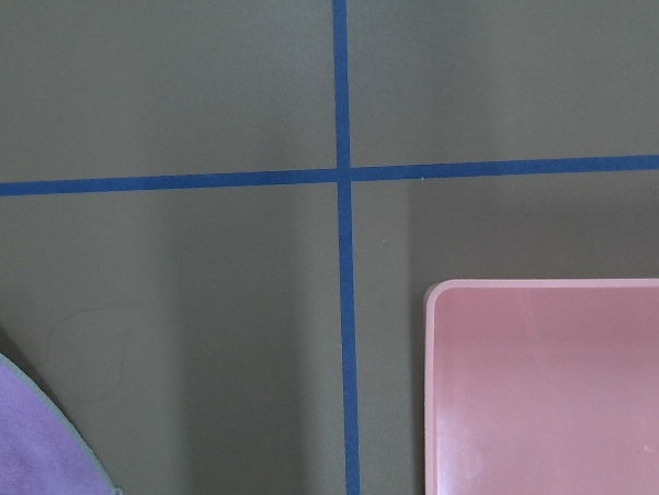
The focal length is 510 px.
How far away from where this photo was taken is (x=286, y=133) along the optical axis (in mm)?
372

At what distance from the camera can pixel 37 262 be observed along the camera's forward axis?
1.277 ft

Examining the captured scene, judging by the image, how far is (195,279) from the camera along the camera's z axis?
379mm

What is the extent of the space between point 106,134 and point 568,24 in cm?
34.5

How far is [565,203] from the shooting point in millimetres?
356

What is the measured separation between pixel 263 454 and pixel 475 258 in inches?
8.31

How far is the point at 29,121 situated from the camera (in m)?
0.389

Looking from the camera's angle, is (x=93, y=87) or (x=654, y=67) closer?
(x=654, y=67)

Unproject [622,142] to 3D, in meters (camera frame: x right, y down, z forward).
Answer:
(0.205, -0.074, 0.352)

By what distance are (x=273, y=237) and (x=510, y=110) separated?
193 mm

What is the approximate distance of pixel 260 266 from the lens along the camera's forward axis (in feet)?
1.230

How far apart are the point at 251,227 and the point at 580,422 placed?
0.890ft

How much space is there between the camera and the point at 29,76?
0.388 meters

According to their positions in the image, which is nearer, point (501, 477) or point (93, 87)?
point (501, 477)

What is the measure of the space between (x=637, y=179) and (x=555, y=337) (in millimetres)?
124

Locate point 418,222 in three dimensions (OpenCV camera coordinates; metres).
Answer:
(0.064, -0.018, 0.365)

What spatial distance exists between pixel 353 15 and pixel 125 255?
0.803 ft

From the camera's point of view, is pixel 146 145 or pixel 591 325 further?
pixel 146 145

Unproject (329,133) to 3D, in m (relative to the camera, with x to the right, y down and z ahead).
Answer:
(0.000, -0.083, 0.370)

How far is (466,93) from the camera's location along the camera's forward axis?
361 mm

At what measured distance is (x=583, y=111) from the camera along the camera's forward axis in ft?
1.163
